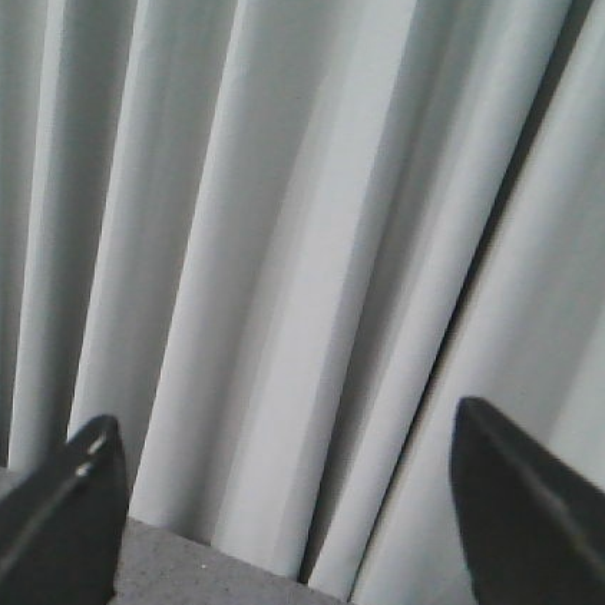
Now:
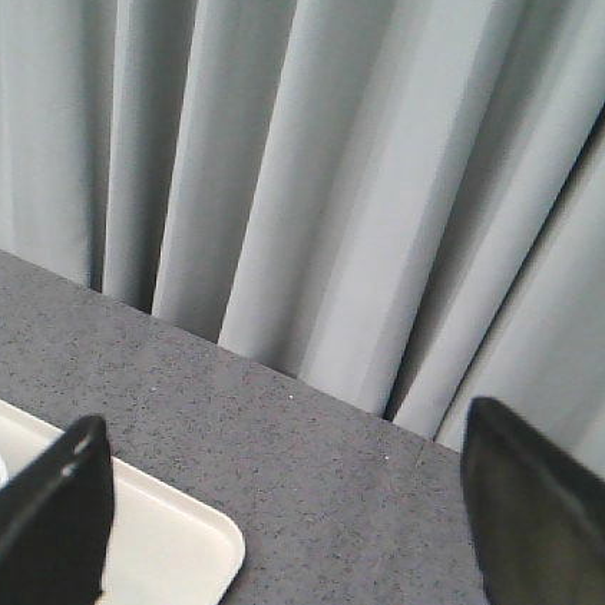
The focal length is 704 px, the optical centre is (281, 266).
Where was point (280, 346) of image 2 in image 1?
[192, 512]
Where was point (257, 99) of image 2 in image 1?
[164, 272]
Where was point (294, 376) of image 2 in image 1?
[206, 543]
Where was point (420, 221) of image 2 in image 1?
[319, 381]
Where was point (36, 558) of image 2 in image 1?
on the gripper
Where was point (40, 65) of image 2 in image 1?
out of view
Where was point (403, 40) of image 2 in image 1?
[293, 221]
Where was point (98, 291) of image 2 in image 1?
[2, 466]
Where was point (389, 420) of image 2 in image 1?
[303, 583]
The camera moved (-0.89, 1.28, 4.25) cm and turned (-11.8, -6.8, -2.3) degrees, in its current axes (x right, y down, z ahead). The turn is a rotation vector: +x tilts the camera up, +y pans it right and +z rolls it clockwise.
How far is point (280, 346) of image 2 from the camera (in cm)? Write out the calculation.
Match in image 1: (192, 512)
Lens distortion: small
With the camera's turn undone = (192, 512) rotated by (11.8, 6.8, 2.3) degrees = (272, 355)
Shift in y = 355 - 346 = 9 px, too small to triangulate
Depth: about 74.4 cm
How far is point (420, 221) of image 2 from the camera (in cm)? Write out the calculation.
Match in image 1: (319, 381)
Lens distortion: small
With the camera's turn undone = (319, 381) rotated by (11.8, 6.8, 2.3) degrees = (401, 239)
Shift in x = 401 - 420 = -19 px
Pixels from centre = 401 - 281 = 120 px
Depth = (focal length * move right - pixels from centre * move ahead) / shift = (704 * (-0.89) - 120 * 4.25) / (-19) = (-626.56 - 510) / (-19) = -1136.56 / (-19) = 59.8 cm
